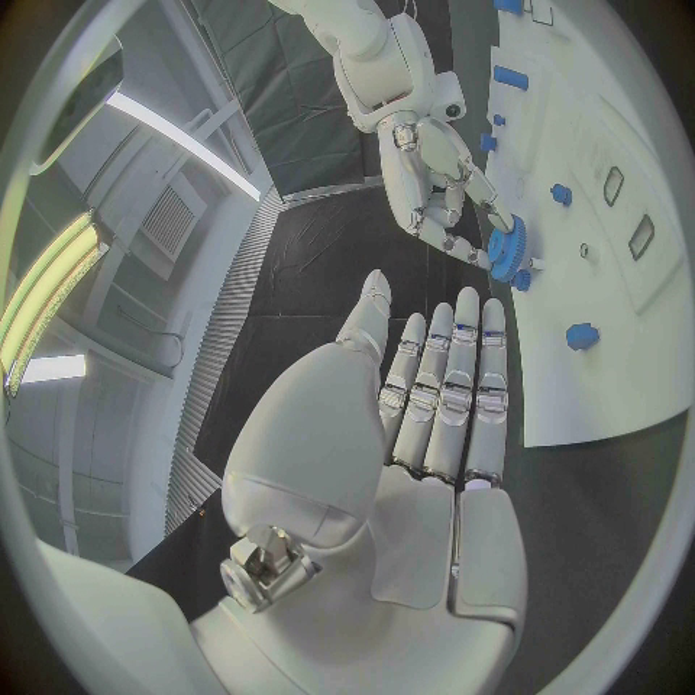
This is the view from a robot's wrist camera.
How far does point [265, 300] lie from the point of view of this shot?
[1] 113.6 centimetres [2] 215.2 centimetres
1
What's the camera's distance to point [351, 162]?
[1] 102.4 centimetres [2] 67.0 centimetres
1
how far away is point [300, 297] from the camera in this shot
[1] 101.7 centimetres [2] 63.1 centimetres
1
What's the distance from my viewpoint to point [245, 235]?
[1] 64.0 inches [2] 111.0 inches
1
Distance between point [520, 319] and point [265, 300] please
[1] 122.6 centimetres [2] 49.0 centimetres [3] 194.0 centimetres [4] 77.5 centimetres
1
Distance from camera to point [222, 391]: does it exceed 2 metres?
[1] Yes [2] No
2
